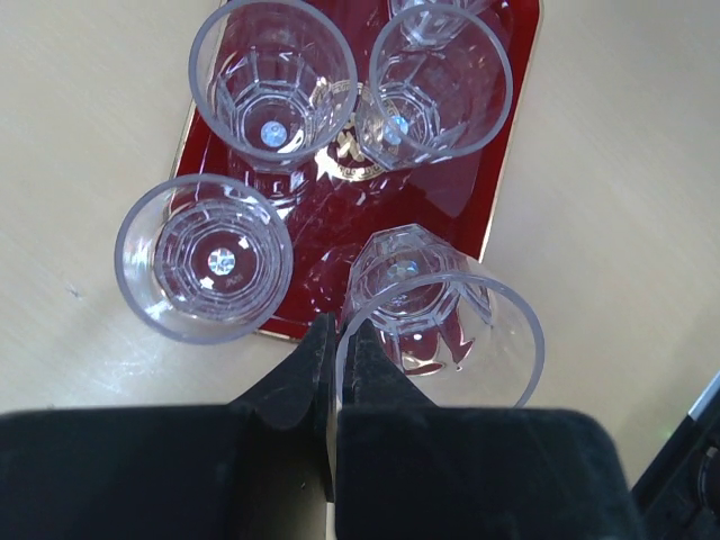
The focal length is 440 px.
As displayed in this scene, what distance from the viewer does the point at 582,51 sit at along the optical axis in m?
0.28

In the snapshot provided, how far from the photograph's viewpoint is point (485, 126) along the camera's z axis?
19.5 cm

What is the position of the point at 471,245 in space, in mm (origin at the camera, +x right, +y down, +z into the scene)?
(62, -17, 252)

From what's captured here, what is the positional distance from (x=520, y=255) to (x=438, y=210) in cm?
6.1

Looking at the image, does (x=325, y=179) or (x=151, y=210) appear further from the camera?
(x=325, y=179)

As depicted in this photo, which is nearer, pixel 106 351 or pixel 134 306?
pixel 134 306

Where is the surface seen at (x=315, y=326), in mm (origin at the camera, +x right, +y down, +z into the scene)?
(-14, 15, 131)

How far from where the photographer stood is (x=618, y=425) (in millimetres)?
288

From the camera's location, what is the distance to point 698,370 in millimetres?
301

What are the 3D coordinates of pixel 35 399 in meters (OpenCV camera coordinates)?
(-0.163, 0.062, 0.217)

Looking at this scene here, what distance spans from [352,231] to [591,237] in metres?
0.16

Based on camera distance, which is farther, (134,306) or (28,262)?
(28,262)

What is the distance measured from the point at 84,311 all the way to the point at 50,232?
0.140 ft

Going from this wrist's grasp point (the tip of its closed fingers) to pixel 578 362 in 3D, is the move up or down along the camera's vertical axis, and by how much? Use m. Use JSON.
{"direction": "down", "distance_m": 0.039}

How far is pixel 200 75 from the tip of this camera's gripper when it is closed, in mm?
110

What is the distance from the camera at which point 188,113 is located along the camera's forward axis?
0.23 metres

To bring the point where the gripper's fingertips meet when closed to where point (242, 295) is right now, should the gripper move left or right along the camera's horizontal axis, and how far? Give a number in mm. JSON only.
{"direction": "left", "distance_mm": 55}

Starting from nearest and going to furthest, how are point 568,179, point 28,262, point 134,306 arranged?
point 134,306 → point 28,262 → point 568,179

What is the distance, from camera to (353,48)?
246 mm

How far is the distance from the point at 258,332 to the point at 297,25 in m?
0.15

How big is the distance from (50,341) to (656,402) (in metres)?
0.37

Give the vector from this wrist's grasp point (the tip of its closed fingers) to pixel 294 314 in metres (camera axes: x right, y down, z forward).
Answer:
(-0.032, 0.004, 0.090)

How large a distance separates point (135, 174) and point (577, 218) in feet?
0.85

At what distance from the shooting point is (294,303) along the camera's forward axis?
240 mm

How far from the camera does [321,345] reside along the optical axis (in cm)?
11.1

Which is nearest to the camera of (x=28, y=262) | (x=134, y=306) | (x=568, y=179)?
(x=134, y=306)

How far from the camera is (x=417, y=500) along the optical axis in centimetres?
3.0
